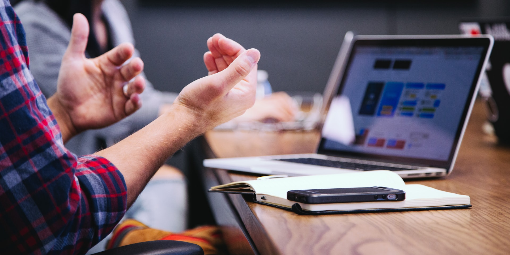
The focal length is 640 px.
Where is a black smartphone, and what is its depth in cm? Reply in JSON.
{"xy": [346, 195], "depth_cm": 57.2}
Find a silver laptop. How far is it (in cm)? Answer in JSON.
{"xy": [391, 108], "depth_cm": 82.9}
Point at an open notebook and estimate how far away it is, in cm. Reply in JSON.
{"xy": [345, 180], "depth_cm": 61.9}
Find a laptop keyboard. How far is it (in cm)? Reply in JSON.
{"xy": [340, 165], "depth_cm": 77.3}
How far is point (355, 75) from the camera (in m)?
0.898
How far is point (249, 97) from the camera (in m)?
0.708
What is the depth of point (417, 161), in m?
0.767
